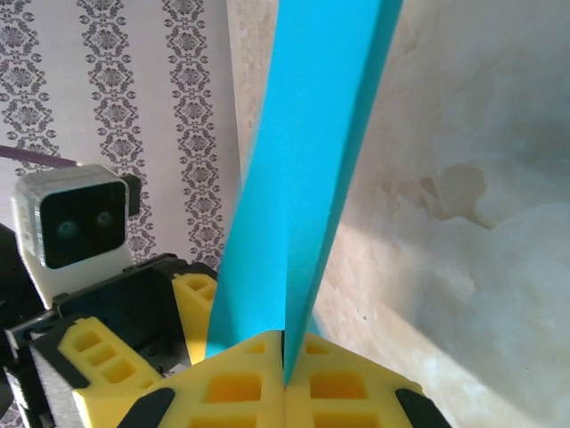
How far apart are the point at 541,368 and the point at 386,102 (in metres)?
0.147

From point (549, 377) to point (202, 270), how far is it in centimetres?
16.8

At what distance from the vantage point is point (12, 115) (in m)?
0.560

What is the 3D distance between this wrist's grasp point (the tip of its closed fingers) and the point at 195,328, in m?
0.110

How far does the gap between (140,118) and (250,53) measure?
26.0cm

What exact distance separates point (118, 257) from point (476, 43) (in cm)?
20.3

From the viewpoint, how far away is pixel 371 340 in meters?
0.251

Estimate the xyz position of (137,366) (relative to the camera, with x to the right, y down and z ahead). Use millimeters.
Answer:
(-60, 60, 141)

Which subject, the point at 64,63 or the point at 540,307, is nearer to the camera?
the point at 540,307

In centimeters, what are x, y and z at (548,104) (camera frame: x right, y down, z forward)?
(8.8, -3.8, 11.6)

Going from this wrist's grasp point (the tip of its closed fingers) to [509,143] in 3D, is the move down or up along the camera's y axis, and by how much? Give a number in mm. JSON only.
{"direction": "up", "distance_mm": 63}

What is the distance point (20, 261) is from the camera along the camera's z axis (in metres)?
0.215

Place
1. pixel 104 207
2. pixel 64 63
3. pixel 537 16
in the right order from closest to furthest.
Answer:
1. pixel 537 16
2. pixel 104 207
3. pixel 64 63

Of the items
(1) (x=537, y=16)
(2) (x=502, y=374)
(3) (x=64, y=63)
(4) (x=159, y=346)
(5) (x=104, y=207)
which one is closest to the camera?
(1) (x=537, y=16)

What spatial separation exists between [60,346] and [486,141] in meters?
0.194

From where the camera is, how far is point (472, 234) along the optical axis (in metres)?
0.153

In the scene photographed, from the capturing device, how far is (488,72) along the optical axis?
135 millimetres

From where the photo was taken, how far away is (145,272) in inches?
7.94

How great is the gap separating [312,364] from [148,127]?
63.7cm

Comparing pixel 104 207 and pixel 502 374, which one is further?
pixel 104 207

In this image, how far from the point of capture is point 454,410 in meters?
0.177

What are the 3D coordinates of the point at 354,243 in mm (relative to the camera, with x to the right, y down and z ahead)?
(51, 19, 259)

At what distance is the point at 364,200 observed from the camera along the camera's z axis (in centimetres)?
23.6

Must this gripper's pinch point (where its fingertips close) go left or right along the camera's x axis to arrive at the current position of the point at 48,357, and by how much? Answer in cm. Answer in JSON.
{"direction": "left", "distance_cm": 9.6}

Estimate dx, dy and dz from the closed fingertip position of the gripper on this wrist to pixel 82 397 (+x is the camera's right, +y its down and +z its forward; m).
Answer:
(-0.074, 0.030, 0.032)

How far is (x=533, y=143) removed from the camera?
12.2cm

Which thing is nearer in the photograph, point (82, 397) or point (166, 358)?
point (82, 397)
